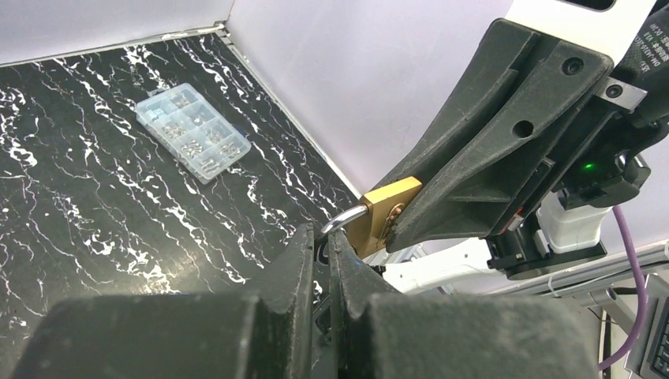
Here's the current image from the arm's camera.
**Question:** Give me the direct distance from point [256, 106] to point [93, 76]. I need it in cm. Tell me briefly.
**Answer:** 34.8 cm

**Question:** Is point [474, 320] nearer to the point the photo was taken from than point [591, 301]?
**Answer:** Yes

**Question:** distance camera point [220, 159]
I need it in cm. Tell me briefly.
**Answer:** About 71.4 cm from the camera.

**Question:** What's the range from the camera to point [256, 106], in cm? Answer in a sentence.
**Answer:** I'd say 87.4 cm.

